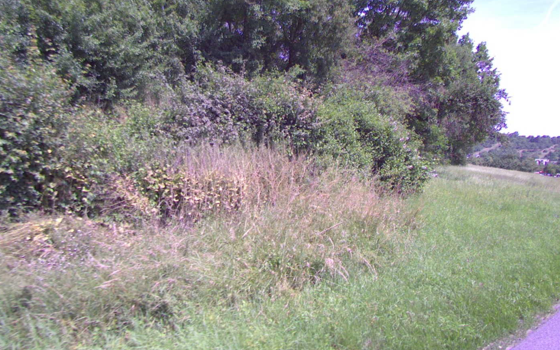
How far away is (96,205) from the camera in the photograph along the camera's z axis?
17.8ft

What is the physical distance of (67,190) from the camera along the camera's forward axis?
5489 millimetres

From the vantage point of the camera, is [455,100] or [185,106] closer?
[185,106]

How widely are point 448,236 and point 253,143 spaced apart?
15.1 ft

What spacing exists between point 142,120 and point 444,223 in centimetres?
779

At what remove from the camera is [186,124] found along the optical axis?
7.67 meters

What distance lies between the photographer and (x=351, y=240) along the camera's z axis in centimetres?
669

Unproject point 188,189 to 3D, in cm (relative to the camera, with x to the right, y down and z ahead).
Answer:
(-145, 21, 621)

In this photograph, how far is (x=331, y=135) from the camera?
9.82m

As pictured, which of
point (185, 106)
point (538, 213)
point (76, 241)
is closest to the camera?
point (76, 241)

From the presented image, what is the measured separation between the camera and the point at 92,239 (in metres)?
4.58

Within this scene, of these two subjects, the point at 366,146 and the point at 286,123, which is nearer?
the point at 286,123

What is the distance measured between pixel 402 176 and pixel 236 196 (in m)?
7.07

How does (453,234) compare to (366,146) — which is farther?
(366,146)

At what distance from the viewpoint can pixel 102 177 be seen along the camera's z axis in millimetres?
5726

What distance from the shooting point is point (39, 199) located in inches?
206

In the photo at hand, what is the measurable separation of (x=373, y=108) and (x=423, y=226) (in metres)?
4.30

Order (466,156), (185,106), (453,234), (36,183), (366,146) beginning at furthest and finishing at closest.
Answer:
(466,156)
(366,146)
(453,234)
(185,106)
(36,183)

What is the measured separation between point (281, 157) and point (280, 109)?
1.05 m

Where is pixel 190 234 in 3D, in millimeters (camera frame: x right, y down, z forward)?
(-1236, 786, 5397)

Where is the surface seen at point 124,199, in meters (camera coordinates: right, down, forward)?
(-2.25, 0.34, 5.58)

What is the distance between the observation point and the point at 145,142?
22.2 feet

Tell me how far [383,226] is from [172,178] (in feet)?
14.4
